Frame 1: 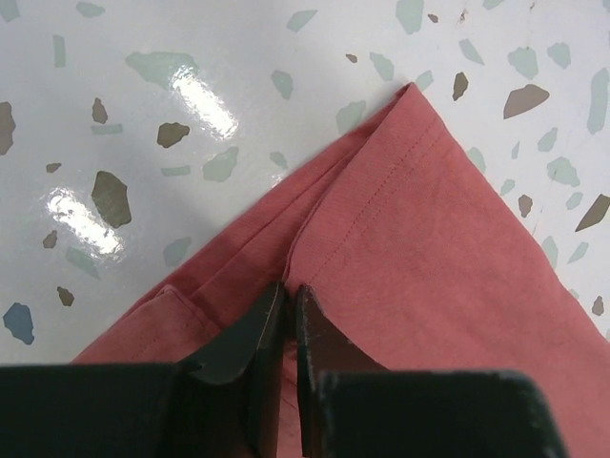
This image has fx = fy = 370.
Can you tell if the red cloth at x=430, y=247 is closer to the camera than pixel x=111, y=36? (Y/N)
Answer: N
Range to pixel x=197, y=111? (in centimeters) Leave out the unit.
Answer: 14.1
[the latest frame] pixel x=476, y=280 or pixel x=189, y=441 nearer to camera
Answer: pixel x=189, y=441
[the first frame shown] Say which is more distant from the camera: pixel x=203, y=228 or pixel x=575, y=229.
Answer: pixel x=575, y=229
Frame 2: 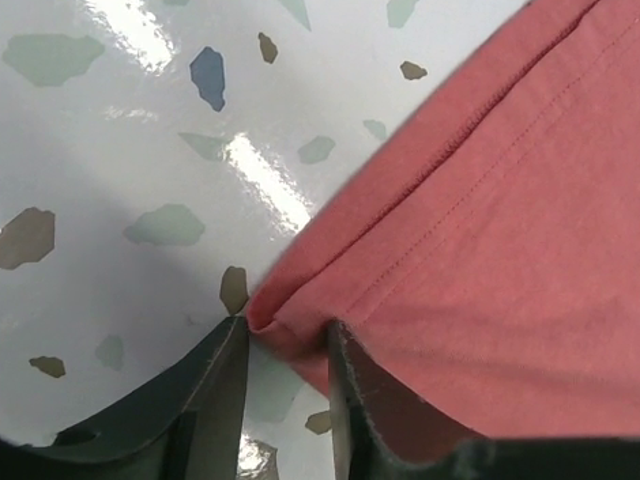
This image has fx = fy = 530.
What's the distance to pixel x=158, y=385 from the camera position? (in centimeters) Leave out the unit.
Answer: 9.5
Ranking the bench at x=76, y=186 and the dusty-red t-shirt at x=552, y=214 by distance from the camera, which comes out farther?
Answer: dusty-red t-shirt
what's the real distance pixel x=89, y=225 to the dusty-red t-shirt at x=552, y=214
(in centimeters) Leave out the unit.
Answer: 14.8
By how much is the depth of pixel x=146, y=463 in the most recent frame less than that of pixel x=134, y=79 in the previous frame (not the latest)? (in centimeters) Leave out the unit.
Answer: 7.5
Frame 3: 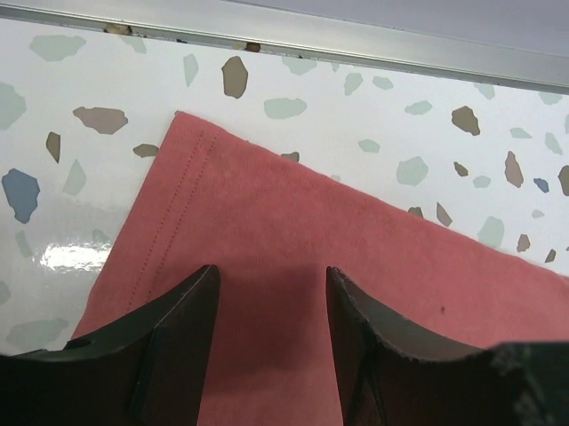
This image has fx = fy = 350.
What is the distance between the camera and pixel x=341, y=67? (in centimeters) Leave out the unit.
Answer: 17.7
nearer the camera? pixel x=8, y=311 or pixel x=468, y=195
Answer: pixel x=8, y=311
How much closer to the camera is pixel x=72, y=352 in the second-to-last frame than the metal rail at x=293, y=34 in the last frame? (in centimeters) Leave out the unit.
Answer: 3.8
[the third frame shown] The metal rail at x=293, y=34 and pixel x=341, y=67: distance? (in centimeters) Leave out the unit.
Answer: 2.9
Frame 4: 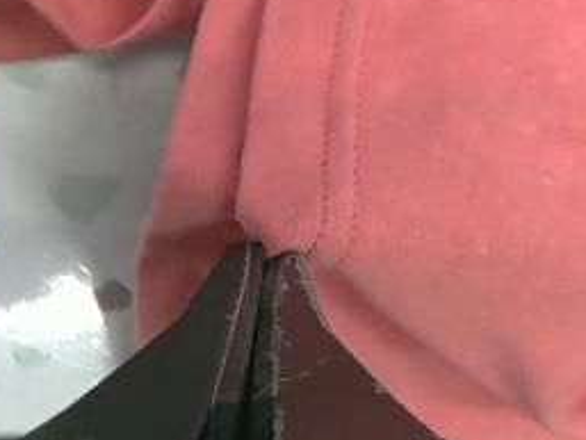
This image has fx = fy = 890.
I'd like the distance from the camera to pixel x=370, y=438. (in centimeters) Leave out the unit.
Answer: 7.6
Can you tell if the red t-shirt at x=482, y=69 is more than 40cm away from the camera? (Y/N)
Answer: N
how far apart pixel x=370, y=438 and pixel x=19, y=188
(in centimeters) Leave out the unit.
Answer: 13.9
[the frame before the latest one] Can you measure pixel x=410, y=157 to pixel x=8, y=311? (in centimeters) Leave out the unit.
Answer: 19.1
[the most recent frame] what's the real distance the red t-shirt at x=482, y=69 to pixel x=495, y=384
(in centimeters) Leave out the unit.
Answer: 6.7
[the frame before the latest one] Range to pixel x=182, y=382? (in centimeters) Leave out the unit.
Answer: 9.4
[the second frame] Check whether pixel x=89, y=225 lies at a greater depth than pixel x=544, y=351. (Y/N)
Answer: N
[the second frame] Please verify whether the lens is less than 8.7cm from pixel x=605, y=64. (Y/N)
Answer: N
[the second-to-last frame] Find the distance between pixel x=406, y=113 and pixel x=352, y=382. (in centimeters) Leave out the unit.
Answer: 14.3
